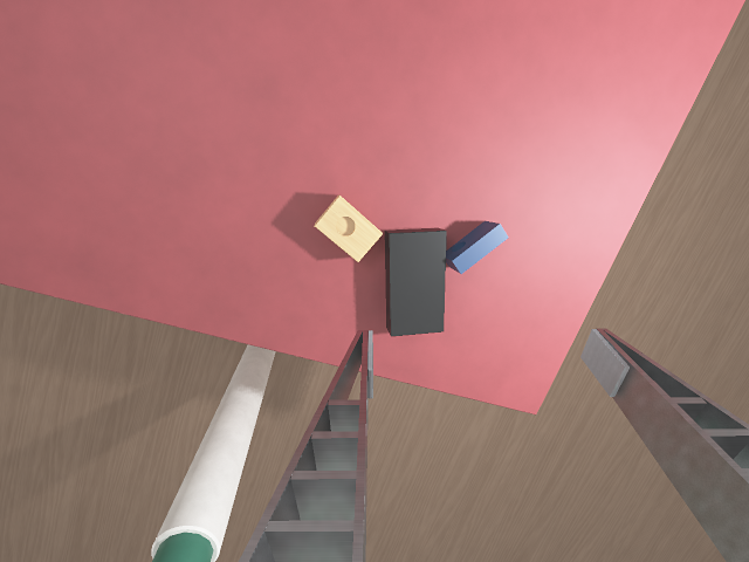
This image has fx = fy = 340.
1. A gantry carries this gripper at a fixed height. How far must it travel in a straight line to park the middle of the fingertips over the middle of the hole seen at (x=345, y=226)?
0.9 inches
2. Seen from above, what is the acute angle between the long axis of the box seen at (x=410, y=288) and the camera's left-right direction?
88 degrees
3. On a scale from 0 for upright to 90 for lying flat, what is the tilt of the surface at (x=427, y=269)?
90 degrees
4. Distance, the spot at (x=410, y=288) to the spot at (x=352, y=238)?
3.7 inches
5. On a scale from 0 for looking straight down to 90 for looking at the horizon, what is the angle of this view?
17 degrees
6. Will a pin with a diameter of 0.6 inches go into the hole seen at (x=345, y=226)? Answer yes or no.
Yes
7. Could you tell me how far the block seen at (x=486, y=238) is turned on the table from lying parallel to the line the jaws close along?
37 degrees
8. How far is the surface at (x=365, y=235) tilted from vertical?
90 degrees
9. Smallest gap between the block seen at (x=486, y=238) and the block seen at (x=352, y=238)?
3.5 inches
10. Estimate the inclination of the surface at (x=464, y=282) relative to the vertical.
90 degrees
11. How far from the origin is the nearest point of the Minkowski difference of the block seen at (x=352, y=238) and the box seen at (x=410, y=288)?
0.3 inches
